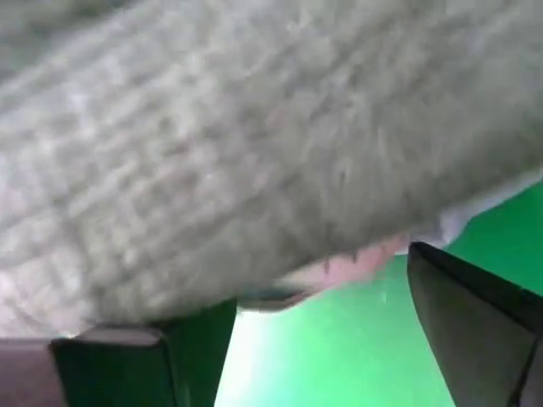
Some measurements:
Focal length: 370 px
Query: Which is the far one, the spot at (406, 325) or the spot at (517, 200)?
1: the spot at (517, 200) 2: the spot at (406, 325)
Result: 2
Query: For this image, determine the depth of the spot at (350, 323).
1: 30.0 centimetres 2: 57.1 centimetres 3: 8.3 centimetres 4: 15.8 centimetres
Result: 4
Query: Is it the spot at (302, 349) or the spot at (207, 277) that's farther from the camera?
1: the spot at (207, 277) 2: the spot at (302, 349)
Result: 2
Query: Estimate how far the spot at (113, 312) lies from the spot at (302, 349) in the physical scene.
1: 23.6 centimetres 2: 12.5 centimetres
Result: 2
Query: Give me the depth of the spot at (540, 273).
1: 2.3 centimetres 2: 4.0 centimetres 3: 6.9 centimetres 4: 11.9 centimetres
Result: 4
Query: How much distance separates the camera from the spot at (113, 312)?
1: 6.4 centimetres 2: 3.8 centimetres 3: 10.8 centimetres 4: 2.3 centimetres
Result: 1
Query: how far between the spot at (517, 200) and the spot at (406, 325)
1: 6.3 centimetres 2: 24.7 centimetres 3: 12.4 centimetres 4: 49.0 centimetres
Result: 1
